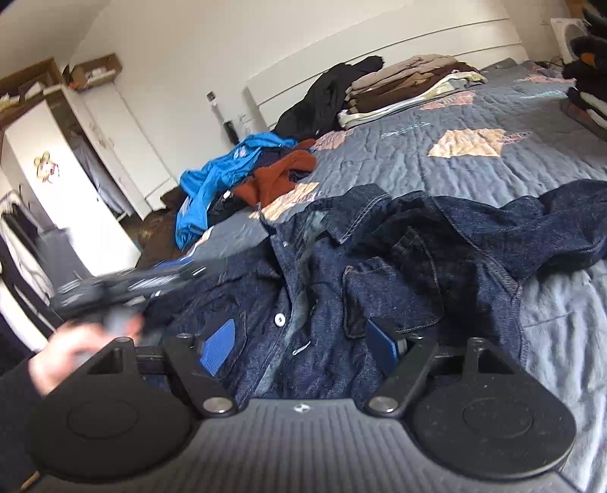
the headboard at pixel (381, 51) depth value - 1182 mm.
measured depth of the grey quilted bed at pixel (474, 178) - 422 mm.
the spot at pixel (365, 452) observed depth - 43 mm.
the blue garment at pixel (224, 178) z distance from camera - 943 mm.
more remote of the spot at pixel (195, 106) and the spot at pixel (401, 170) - The spot at pixel (195, 106).
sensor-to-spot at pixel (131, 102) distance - 1851 mm.
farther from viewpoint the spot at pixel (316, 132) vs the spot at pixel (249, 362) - The spot at pixel (316, 132).
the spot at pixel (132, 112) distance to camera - 1909 mm.
